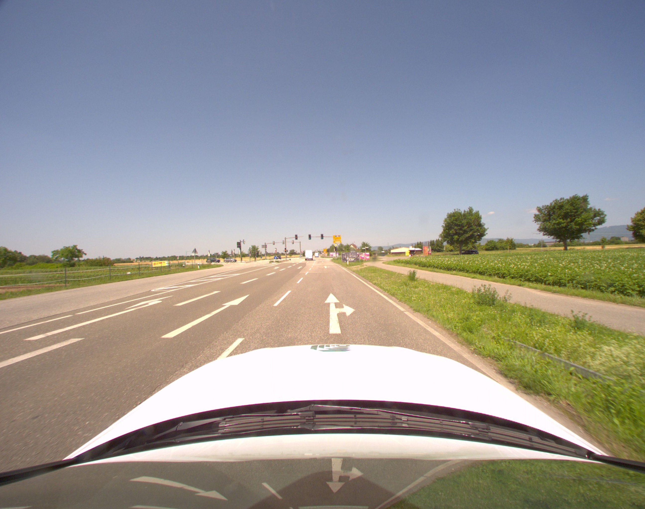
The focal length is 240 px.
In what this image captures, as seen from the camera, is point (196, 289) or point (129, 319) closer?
point (129, 319)

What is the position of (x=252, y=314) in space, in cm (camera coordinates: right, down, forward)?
(-198, 159, 637)

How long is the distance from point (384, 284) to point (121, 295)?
11.3 metres

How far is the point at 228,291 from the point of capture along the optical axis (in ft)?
34.8

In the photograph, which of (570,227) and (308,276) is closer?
(308,276)

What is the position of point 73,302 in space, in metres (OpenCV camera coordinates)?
(-9.44, 1.82, 9.00)

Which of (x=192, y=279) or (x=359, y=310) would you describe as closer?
(x=359, y=310)

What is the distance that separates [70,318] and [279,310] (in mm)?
5329

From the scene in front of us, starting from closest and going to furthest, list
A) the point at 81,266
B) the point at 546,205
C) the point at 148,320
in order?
1. the point at 148,320
2. the point at 546,205
3. the point at 81,266

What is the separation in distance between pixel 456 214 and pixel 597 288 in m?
52.2

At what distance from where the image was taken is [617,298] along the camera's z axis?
290 inches

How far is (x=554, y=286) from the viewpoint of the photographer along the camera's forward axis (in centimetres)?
992

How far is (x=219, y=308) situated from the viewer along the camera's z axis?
7127mm

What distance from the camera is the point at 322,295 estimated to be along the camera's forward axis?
355 inches

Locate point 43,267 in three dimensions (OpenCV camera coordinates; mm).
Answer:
(-86272, 4279, 73405)

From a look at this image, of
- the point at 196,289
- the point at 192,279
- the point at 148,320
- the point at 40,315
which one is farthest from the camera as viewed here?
the point at 192,279

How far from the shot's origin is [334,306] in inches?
273

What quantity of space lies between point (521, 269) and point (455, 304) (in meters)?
9.75

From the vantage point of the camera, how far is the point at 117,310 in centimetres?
702

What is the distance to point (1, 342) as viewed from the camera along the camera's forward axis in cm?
451

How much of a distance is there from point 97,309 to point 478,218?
2526 inches

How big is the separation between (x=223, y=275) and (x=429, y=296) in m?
16.8

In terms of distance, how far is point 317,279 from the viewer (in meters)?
15.0
